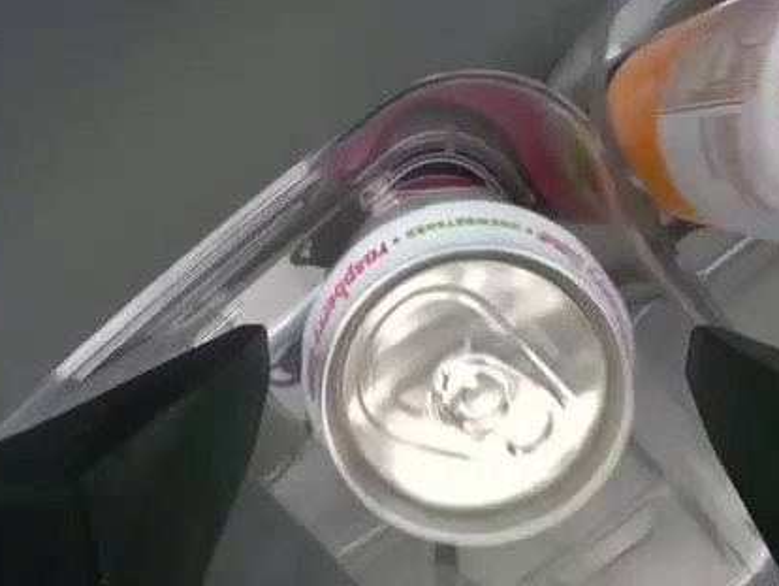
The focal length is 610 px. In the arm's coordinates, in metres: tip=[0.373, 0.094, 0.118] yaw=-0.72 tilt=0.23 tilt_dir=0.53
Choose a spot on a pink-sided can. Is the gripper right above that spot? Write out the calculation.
Pink-sided can: at (473, 387)
Going straight down, the gripper lands at: (486, 360)
Error right in the image ≈ -0.004 m
Error up in the image ≈ -0.001 m
Image right, in the arm's axes = (cos(yaw), sin(yaw)) = (cos(-0.72), sin(-0.72)) = (0.752, -0.659)
Image up, in the arm's axes = (-sin(yaw), cos(yaw)) = (0.659, 0.752)
Move = error right × image right + error up × image up = -0.004 × (0.752, -0.659) + (-0.001) × (0.659, 0.752) = (-0.004, 0.002) m
Goal = tip + move = (0.373, 0.094) + (-0.004, 0.002) = (0.369, 0.096) m
Length of the move = √((-0.004)² + 0.002²) = 0.004 m
Lined up (within 0.02 m)? 0.004 < 0.02, so yes
